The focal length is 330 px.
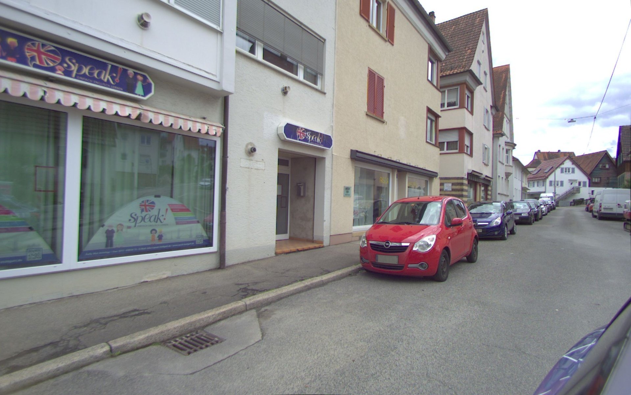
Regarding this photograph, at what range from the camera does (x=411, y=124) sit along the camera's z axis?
14037mm

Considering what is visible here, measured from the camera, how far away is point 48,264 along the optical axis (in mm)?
6865

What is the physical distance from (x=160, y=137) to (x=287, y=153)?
14.8 feet

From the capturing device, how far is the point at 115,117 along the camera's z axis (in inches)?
194

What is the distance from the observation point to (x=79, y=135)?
456 cm

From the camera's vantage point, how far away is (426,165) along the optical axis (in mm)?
15499

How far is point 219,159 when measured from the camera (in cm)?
641

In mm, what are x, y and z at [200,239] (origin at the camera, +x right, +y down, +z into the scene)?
(-2078, 836, 6149)

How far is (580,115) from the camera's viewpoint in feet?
77.7

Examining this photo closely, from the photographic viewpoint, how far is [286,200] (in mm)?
10092

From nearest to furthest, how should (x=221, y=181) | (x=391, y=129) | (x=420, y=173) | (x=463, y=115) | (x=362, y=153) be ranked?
(x=221, y=181) < (x=362, y=153) < (x=391, y=129) < (x=420, y=173) < (x=463, y=115)

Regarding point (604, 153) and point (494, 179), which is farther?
point (604, 153)

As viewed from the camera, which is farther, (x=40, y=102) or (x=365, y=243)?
(x=365, y=243)

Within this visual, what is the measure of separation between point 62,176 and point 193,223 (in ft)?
6.98

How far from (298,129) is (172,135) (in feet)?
10.2

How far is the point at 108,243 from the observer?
4.89 m

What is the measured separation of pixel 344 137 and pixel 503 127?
2851 cm

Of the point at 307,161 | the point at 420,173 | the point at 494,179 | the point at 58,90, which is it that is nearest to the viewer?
the point at 58,90

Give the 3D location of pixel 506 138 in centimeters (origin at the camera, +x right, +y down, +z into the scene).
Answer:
(2078, -571, 3476)

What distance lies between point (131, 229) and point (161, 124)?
1727 millimetres

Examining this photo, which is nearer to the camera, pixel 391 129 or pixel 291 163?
pixel 291 163

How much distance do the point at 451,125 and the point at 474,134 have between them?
2383mm

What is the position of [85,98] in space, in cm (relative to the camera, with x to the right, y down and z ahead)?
(-305, -123, 442)
